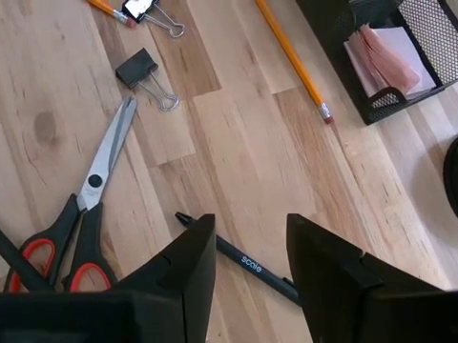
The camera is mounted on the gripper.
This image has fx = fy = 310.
Check which is nearer my gripper tips — the black pen or the orange pencil at [298, 65]. Format: JSON -> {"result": "black pen"}
I need to know whether the scissors is less than 0.1 metres from the hand's fingertips. Format: JSON -> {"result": false}
